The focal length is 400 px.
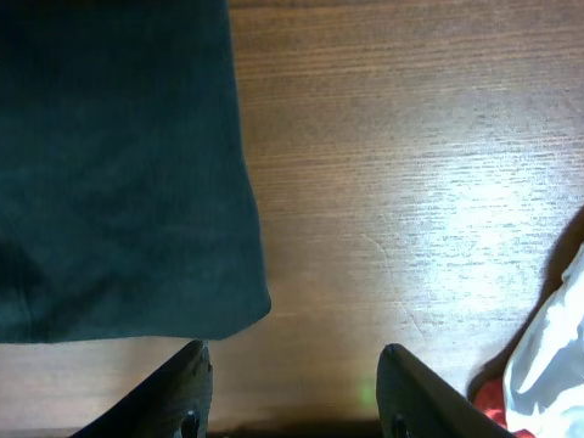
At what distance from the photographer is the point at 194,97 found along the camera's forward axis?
185 mm

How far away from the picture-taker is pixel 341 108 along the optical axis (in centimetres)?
18.9

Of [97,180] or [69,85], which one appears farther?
[97,180]

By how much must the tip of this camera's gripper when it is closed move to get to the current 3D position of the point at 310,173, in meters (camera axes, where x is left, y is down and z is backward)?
(-0.010, -0.058, -0.113)

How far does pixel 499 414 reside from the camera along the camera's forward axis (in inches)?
11.08

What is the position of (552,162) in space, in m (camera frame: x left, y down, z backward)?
(-0.134, -0.029, -0.201)

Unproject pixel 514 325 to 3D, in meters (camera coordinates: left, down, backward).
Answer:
(-0.149, 0.072, -0.263)

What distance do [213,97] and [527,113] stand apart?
0.150 m

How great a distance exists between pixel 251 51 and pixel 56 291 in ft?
0.632

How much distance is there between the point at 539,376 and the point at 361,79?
0.755 ft

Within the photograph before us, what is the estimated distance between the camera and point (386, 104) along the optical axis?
18.8cm

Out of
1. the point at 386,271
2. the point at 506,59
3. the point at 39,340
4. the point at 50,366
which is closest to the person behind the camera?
the point at 506,59

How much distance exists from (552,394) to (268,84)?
26.7 cm

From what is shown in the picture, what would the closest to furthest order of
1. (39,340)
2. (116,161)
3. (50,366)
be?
(116,161), (39,340), (50,366)

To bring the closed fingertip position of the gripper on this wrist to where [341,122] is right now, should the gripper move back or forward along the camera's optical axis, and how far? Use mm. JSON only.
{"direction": "forward", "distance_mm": 98}

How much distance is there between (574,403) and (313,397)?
0.584ft

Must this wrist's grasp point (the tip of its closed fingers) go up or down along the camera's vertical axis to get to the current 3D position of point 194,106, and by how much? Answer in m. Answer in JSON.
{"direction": "up", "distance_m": 0.088}

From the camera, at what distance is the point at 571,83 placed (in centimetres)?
18.0

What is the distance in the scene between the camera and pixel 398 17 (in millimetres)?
168

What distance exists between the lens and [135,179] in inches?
8.22

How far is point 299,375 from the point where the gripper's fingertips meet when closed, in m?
0.217

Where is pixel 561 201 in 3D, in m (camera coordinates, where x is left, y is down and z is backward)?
(-0.147, -0.010, -0.213)

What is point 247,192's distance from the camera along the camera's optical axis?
214mm

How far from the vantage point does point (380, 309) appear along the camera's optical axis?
0.258 m

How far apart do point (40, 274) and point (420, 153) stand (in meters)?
0.237

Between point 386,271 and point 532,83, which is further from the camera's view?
point 386,271
